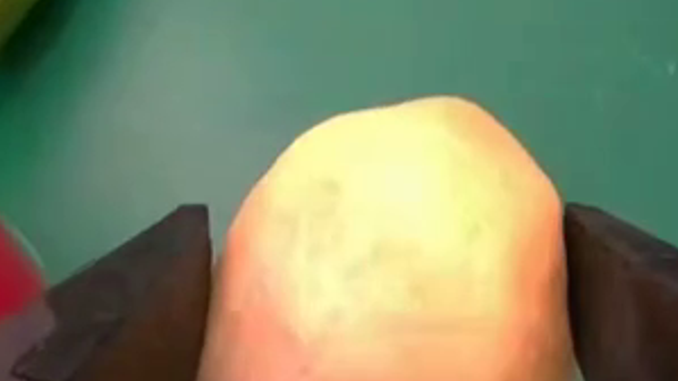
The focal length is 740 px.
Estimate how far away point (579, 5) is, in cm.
16.5
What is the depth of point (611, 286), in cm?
8.9
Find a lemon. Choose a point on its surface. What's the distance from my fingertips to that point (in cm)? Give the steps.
Where the fingertips would meet: at (387, 237), depth ~ 11.0 cm
Lemon: at (386, 295), depth ~ 8.8 cm
Ahead = object depth - fingertip depth = 8.8 - 11.0 = -2.2 cm
Right of the fingertips ~ -0.2 cm
Down from the fingertips ~ 0.3 cm
Total distance = sqrt(ahead**2 + right**2 + down**2) = sqrt((-2.2)**2 + (-0.2)**2 + 0.3**2) = 2.2 cm
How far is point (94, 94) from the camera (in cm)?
15.5
